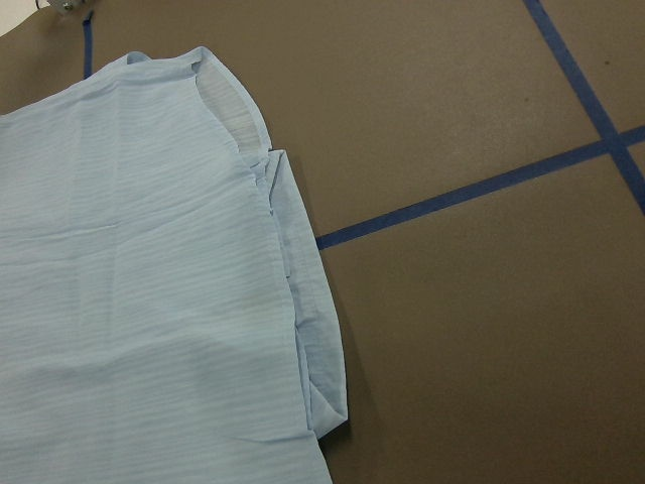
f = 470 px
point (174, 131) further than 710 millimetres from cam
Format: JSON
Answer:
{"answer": false}
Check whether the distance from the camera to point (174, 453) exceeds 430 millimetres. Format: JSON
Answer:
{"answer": false}
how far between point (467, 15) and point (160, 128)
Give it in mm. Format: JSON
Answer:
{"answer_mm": 273}
